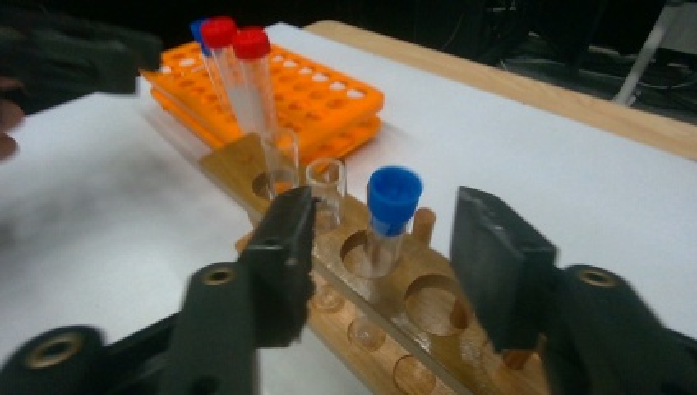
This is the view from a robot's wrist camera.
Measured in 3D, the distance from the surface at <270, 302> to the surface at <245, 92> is 18.2 cm.
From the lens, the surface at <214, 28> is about 20.5 cm away.
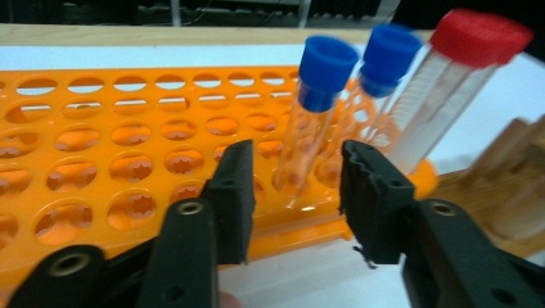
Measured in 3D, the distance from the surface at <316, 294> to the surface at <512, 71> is 49.8 cm.
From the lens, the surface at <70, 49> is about 26.1 cm away.
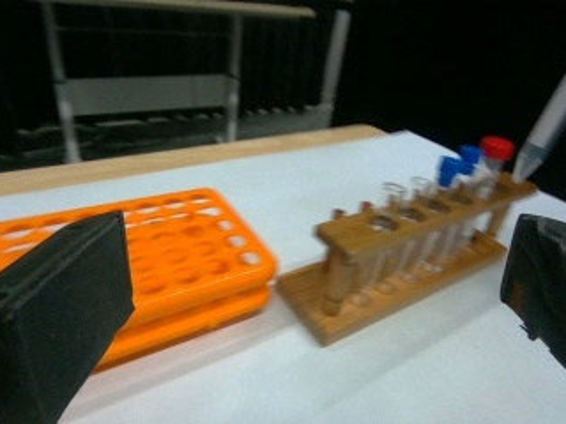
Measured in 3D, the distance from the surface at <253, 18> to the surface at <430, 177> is 198.7 cm.
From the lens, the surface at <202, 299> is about 24.4 cm away.
